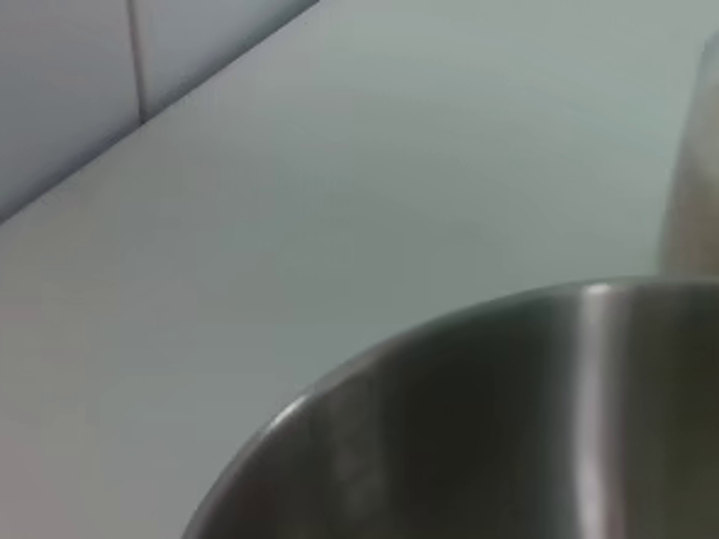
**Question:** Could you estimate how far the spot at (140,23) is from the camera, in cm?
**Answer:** 56.8 centimetres

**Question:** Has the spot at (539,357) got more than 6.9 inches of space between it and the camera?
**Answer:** yes

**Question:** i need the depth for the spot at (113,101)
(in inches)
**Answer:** 22.4 inches

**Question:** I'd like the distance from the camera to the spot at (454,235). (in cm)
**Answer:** 51.8 centimetres

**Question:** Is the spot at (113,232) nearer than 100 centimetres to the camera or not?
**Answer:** yes

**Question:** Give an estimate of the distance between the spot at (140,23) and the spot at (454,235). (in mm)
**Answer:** 148 millimetres

